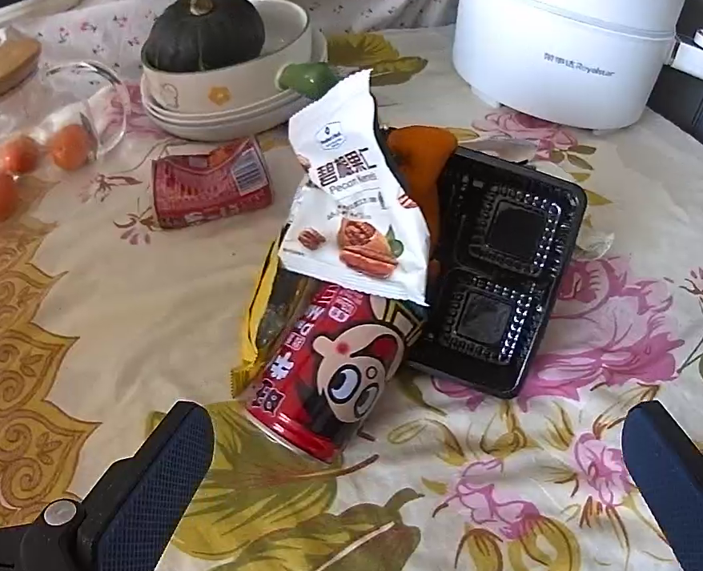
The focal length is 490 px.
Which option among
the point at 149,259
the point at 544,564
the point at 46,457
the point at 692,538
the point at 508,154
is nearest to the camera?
the point at 692,538

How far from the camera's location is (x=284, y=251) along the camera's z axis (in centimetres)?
23.0

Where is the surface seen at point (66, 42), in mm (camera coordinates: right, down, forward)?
(-300, -237, 395)

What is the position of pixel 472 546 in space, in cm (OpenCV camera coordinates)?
(5.3, 12.4, 20.4)

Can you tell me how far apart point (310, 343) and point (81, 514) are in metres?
0.143

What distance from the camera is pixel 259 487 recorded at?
0.222 m

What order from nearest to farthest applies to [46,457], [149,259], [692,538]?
[692,538] < [46,457] < [149,259]

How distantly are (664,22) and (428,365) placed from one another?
0.363m

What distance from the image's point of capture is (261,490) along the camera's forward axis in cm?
22.1

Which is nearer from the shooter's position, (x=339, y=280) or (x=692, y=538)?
(x=692, y=538)

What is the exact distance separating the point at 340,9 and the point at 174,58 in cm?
27.7

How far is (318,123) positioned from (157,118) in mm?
226

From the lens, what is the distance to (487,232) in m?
0.242

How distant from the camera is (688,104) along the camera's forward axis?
1.707 ft

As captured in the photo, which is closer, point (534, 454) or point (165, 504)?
point (165, 504)

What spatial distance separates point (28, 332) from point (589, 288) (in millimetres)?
368

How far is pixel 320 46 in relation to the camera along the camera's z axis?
399 mm

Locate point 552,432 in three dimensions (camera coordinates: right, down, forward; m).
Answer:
(0.105, 0.079, 0.237)

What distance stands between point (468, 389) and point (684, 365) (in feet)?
0.456

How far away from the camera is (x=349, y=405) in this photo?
0.671 feet

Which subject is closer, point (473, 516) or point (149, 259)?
point (473, 516)

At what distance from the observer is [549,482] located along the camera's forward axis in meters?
0.218

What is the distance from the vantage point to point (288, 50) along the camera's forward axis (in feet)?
1.133
